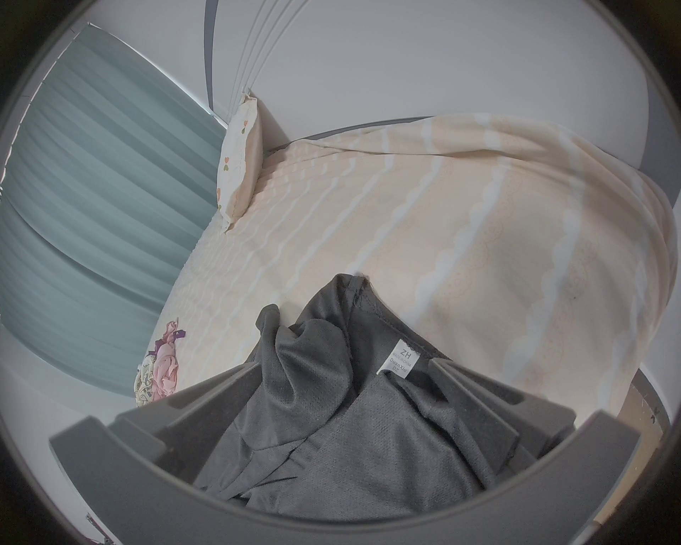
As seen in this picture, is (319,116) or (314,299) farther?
(319,116)

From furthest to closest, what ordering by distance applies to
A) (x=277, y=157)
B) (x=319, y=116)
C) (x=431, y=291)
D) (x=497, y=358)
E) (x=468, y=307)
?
(x=277, y=157) → (x=319, y=116) → (x=431, y=291) → (x=468, y=307) → (x=497, y=358)

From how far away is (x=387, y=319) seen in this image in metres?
0.142

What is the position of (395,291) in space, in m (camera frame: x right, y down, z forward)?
(0.046, 0.015, 0.150)

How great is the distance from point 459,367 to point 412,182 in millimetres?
202

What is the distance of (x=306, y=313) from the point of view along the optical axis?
17.5cm

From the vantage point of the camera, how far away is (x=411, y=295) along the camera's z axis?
13.9 centimetres

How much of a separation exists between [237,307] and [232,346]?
68 mm

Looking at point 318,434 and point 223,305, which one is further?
point 223,305

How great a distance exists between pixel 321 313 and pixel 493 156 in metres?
0.244

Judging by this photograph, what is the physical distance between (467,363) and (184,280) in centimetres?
109.0

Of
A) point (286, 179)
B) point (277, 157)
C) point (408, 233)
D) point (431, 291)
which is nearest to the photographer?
point (431, 291)

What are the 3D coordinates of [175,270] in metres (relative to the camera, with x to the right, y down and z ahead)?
(-1.395, -0.021, 1.230)

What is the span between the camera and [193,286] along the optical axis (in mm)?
556

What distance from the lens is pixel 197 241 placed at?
127.2cm

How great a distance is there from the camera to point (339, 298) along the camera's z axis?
0.163 metres

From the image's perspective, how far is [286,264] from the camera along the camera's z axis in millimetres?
264

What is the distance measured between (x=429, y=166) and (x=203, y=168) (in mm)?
1587

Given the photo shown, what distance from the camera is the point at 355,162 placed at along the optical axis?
0.287 meters

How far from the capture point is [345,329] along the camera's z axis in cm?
14.9

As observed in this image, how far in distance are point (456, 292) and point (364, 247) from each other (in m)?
0.103

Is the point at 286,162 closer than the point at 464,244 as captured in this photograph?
No

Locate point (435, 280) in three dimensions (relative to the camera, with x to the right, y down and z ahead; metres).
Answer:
(0.073, 0.005, 0.132)
